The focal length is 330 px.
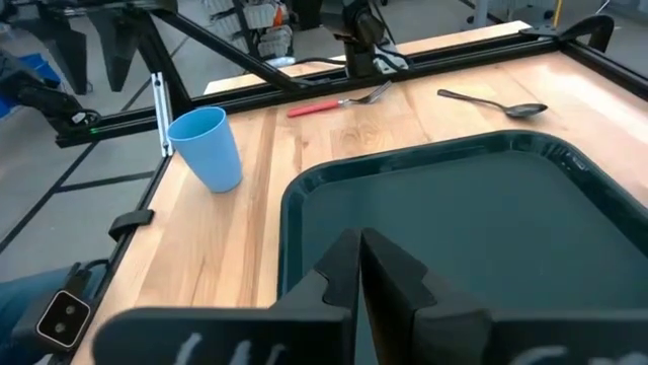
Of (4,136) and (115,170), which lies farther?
(4,136)

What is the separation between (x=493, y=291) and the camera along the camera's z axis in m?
0.282

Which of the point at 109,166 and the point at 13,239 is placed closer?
the point at 13,239

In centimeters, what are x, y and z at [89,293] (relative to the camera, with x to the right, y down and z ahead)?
(-26.9, 12.5, 36.9)

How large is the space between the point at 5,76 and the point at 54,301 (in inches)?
17.91

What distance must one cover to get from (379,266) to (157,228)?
427 millimetres

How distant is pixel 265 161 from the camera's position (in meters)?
0.499

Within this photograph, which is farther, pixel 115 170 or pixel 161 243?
pixel 115 170

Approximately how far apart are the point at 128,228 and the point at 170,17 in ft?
1.099

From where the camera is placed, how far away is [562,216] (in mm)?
326

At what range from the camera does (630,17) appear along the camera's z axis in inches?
94.63

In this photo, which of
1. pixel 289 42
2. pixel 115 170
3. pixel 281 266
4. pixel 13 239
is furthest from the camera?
pixel 289 42

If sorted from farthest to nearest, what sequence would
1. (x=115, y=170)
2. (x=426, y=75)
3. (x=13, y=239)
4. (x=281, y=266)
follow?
(x=115, y=170) → (x=13, y=239) → (x=426, y=75) → (x=281, y=266)

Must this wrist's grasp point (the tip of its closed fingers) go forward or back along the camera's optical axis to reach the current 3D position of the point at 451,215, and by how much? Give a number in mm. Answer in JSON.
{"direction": "forward", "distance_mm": 245}

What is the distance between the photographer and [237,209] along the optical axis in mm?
430

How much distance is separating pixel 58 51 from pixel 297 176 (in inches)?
11.35

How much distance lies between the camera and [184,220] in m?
0.434

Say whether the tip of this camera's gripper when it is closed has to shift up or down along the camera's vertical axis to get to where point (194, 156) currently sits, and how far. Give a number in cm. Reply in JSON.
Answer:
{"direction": "up", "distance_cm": 5.2}

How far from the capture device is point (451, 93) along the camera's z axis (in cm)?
54.4

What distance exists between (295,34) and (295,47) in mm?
380

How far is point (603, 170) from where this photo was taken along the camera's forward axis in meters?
0.365

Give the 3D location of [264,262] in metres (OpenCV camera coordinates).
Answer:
(-0.066, 0.086, 0.357)

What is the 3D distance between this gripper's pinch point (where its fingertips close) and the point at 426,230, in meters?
0.257

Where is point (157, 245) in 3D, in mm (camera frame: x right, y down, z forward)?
(-211, 78, 408)

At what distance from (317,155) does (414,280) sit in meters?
0.424

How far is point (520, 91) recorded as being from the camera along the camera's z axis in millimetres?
512

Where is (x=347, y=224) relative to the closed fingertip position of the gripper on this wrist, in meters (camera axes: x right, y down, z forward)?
(0.015, 0.028, 0.263)
